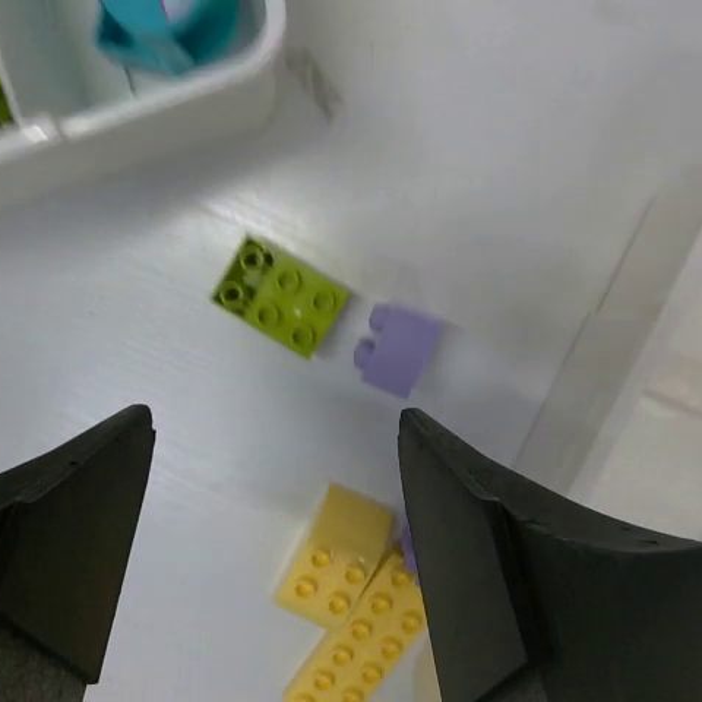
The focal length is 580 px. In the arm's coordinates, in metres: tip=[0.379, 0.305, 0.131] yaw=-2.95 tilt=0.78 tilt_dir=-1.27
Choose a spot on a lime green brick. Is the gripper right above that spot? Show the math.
Lime green brick: at (274, 291)
Going straight down, the gripper lands at: (310, 368)
Offset right in the image ≈ -0.013 m
Offset up in the image ≈ 0.033 m
Image right, in the arm's axes = (cos(yaw), sin(yaw)) = (cos(-2.95), sin(-2.95)) = (-0.982, -0.190)
Image up, in the arm's axes = (-sin(yaw), cos(yaw)) = (0.190, -0.982)
Move = offset right × image right + offset up × image up = -0.013 × (-0.982, -0.190) + 0.033 × (0.190, -0.982) = (0.019, -0.030) m
New position = tip + move = (0.379, 0.305) + (0.019, -0.030) = (0.398, 0.275) m
Length of the move = √(0.019² + (-0.030)²) = 0.036 m
Lined up (within 0.02 m)? 0.036 ≥ 0.02, so no
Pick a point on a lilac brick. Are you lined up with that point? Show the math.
Lilac brick: at (391, 359)
Going straight down, the gripper lands at: (310, 368)
Offset right in the image ≈ 0.033 m
Offset up in the image ≈ 0.008 m
Image right, in the arm's axes = (cos(yaw), sin(yaw)) = (cos(-2.95), sin(-2.95)) = (-0.982, -0.190)
Image up, in the arm's axes = (-sin(yaw), cos(yaw)) = (0.190, -0.982)
Move = offset right × image right + offset up × image up = 0.033 × (-0.982, -0.190) + 0.008 × (0.190, -0.982) = (-0.031, -0.014) m
New position = tip + move = (0.379, 0.305) + (-0.031, -0.014) = (0.348, 0.291) m
Length of the move = √((-0.031)² + (-0.014)²) = 0.034 m
Lined up (within 0.02 m)? 0.034 ≥ 0.02, so no
